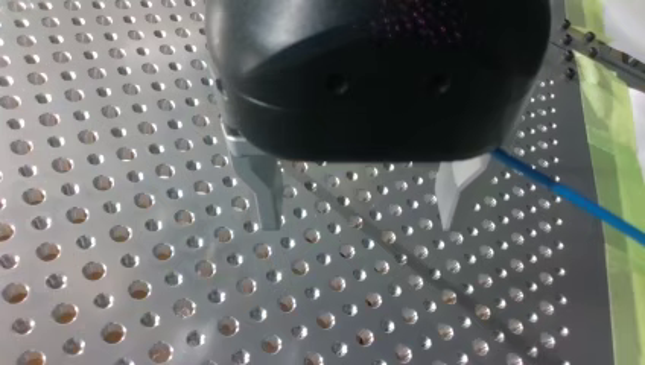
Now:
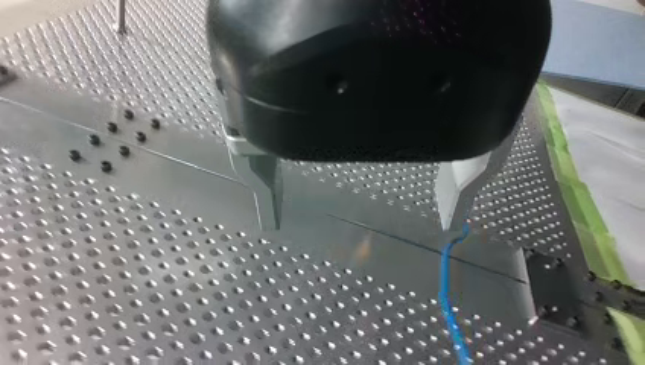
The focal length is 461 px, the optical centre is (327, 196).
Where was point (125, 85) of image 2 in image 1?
out of view
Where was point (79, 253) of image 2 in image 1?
out of view
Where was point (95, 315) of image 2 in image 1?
out of view
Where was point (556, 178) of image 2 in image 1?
out of view
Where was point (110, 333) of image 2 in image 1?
out of view
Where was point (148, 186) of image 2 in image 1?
out of view
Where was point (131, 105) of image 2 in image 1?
out of view
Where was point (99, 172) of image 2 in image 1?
out of view
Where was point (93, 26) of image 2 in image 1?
out of view
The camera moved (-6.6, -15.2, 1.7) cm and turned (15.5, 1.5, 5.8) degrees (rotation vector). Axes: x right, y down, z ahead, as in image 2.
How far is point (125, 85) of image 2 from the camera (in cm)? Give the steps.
Match in image 1: out of view, so can't triangulate
Estimated depth ~ 54.1 cm
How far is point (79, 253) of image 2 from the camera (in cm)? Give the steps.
Match in image 1: out of view, so can't triangulate
Estimated depth ~ 34.3 cm
